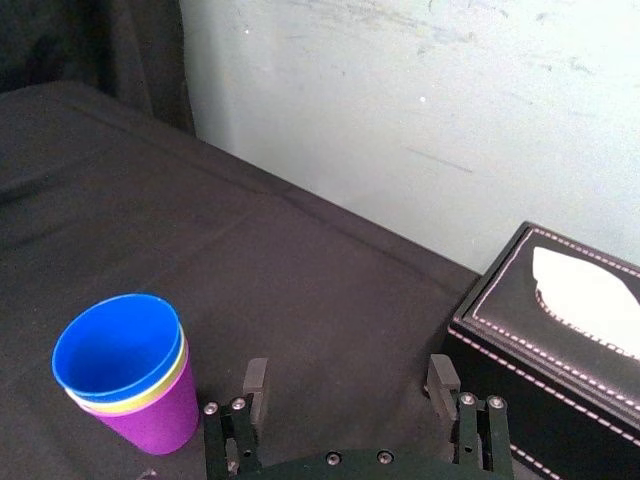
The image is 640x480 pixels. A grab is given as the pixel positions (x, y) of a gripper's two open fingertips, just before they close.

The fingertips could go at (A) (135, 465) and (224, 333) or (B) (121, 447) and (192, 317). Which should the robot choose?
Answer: B

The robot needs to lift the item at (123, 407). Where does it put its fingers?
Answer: [[55, 416], [200, 328]]

